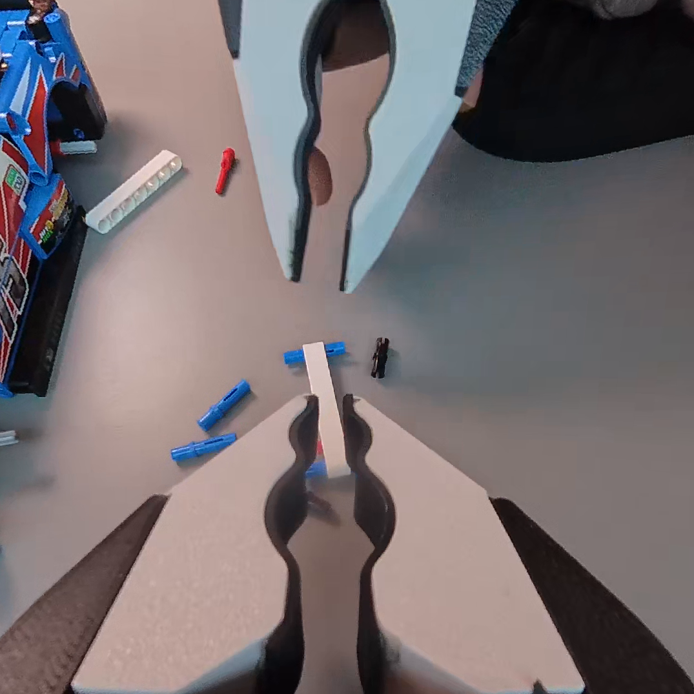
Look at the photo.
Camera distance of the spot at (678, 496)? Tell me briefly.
I'd estimate 16.9 cm.
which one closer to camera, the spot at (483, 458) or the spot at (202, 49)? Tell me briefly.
It's the spot at (483, 458).
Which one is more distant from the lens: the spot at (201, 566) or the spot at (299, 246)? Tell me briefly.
The spot at (299, 246) is deeper.
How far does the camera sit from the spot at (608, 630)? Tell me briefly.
It's about 6.6 cm away.
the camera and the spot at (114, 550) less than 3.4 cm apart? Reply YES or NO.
NO
